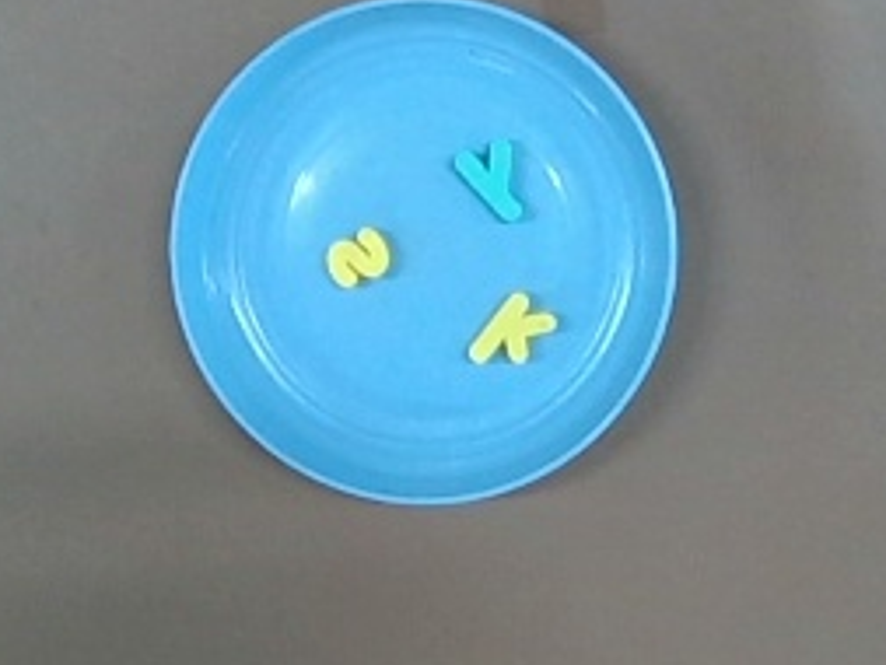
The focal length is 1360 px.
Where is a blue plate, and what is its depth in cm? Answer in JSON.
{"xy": [421, 194], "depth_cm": 54.5}
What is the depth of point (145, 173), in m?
0.557
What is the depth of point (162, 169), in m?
0.557
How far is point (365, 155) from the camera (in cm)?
54.5
